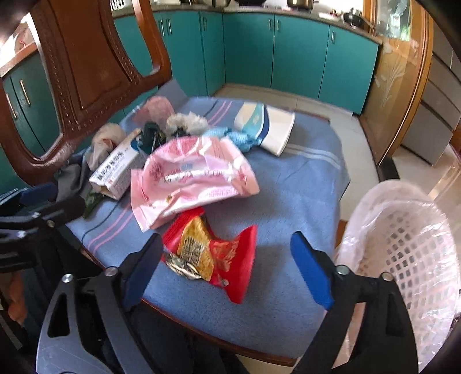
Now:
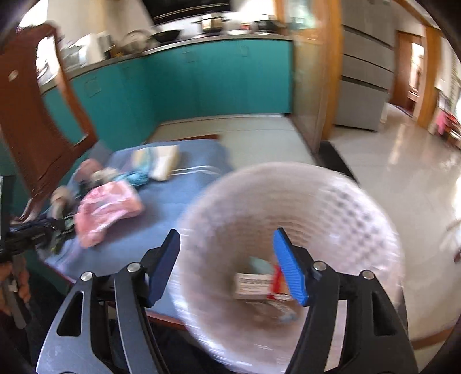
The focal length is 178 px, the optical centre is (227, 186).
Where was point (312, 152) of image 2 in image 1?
[375, 162]
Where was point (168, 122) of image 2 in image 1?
[235, 85]
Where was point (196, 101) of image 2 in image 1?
[271, 72]
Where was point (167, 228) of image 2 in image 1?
[292, 230]
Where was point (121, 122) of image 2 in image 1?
[188, 71]
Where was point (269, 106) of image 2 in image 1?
[343, 101]
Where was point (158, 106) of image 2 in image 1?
[228, 66]
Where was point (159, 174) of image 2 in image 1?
[274, 145]
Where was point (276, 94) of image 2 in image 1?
[353, 92]
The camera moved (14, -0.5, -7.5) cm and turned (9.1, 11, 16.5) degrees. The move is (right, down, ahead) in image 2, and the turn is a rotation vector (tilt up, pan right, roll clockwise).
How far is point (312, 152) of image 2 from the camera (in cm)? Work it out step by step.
In image 1: (375, 162)
Lens distortion: too large to triangulate
Depth by eye ≈ 111.9 cm
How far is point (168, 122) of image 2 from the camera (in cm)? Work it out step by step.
In image 1: (235, 85)
Lens distortion: too large to triangulate
Depth by eye ≈ 164.4 cm
